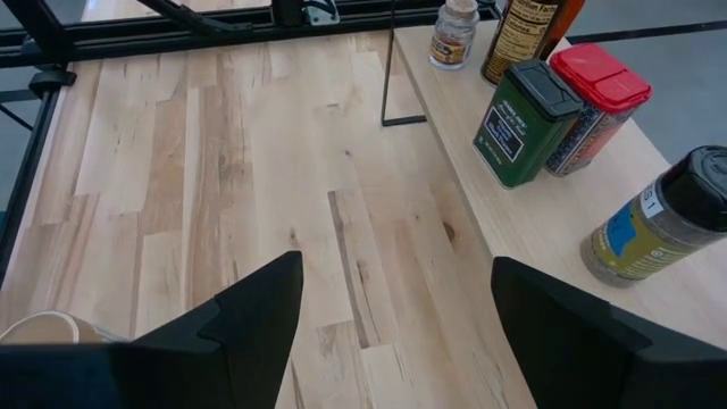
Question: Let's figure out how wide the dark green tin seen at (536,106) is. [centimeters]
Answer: Looks like 5.8 centimeters.

